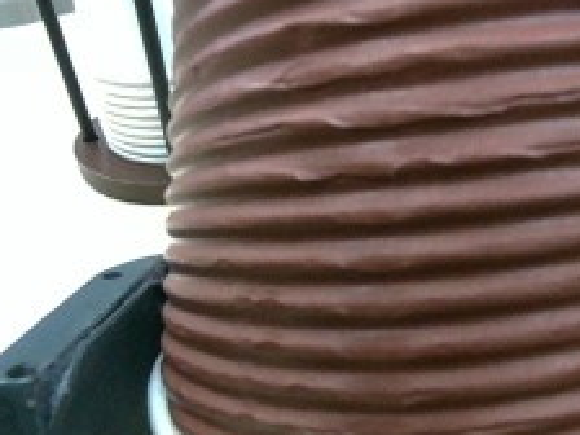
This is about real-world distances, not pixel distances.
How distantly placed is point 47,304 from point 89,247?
3.5 centimetres

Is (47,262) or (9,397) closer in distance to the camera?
(9,397)

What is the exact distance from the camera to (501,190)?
49 millimetres

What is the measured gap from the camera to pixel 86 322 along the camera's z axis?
0.247 ft

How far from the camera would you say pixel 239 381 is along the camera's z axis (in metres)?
0.062

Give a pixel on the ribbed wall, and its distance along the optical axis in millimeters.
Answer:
[459, 249], 50 millimeters

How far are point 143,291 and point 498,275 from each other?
52 millimetres

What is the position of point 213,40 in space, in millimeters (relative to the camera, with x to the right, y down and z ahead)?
(-8, -19, 64)

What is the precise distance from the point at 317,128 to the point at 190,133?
0.020 m

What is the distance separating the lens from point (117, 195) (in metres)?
0.282

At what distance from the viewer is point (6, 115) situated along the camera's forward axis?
1.230 feet

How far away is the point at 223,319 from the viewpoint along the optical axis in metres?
0.065

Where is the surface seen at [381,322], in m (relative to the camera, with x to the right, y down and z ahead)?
(0.009, 0.010, 0.053)

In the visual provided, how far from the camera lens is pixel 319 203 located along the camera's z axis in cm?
5.5

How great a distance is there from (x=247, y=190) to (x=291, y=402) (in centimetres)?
2.3

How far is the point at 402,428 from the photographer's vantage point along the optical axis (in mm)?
54

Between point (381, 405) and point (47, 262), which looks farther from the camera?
point (47, 262)
